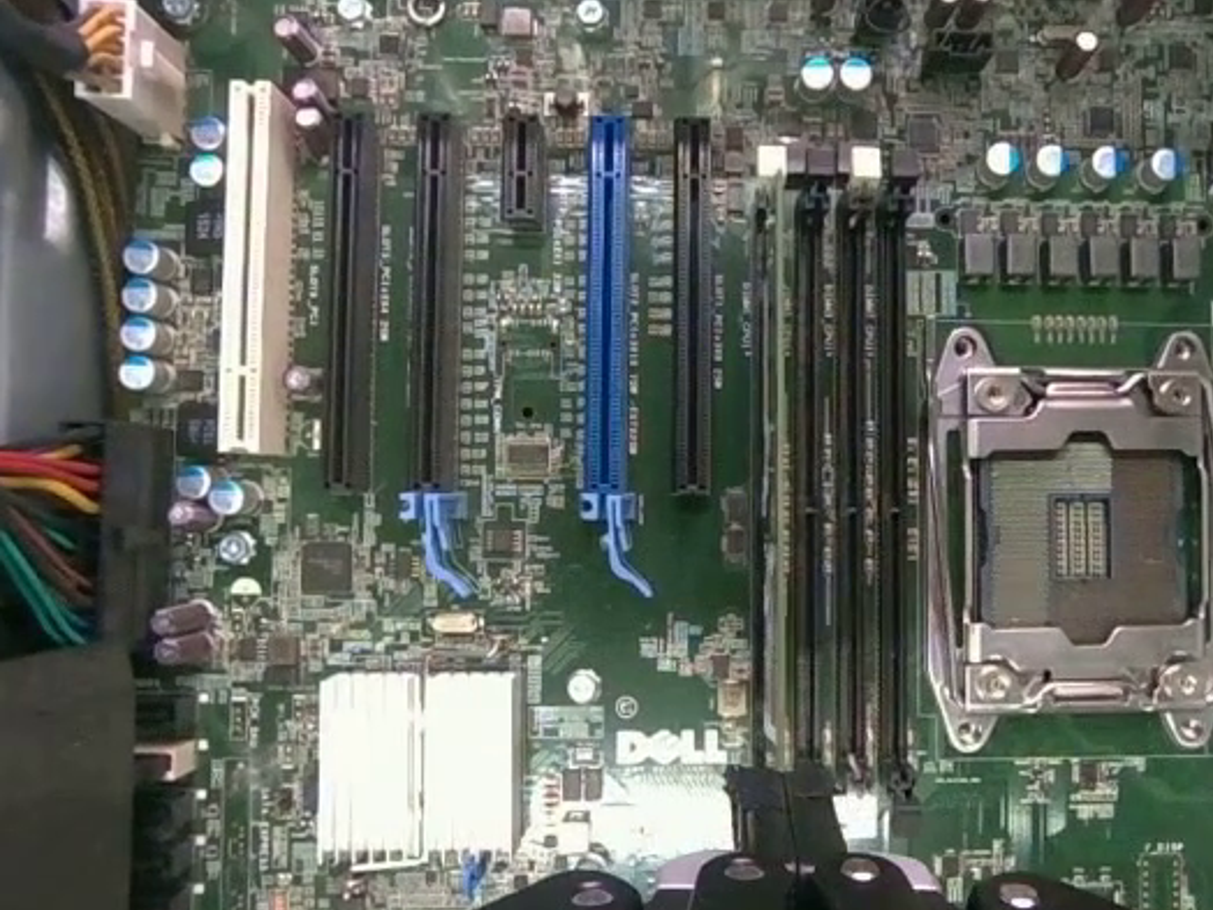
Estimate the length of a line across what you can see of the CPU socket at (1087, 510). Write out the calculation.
True size ≈ 8.2 cm
Opposite edges: (1085, 371), (1092, 711)
Apparent size = √((1092 - 1085)² + (711 - 371)²) = 340 px
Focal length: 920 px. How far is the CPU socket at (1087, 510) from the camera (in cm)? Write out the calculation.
Depth = focal length · true size / apparent size = 920 · 8.2 / 340 = 22.2 cm
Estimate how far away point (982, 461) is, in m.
0.222
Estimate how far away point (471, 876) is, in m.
0.214
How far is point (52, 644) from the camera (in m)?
0.189
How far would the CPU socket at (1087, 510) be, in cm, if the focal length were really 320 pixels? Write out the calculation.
Depth = focal length · true size / apparent size = 320 · 8.2 / 340 = 7.7 cm
